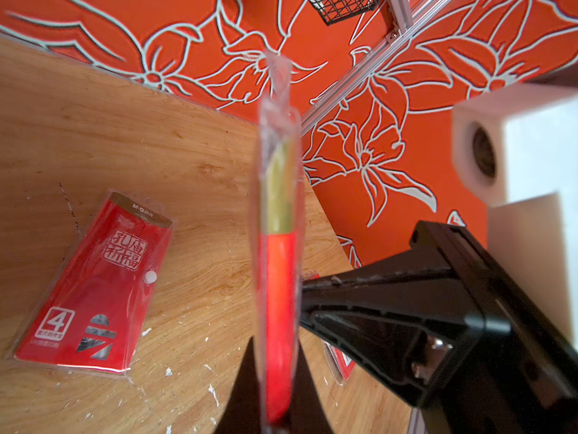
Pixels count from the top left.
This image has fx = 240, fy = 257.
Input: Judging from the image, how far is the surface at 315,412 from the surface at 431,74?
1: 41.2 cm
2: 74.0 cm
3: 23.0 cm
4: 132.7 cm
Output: 2
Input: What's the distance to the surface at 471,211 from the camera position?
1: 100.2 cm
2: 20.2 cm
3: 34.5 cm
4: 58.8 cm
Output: 4
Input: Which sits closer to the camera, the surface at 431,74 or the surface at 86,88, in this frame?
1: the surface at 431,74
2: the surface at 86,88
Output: 2
